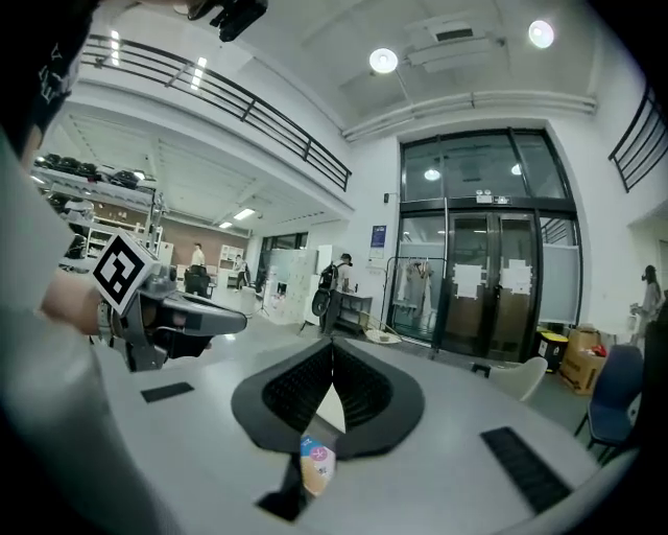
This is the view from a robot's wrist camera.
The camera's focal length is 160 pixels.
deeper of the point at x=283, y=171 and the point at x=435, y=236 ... The point at x=435, y=236.
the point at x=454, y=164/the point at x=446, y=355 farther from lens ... The point at x=454, y=164.
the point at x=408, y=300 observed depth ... 2.59 m.
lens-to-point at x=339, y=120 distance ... 3.21 m.
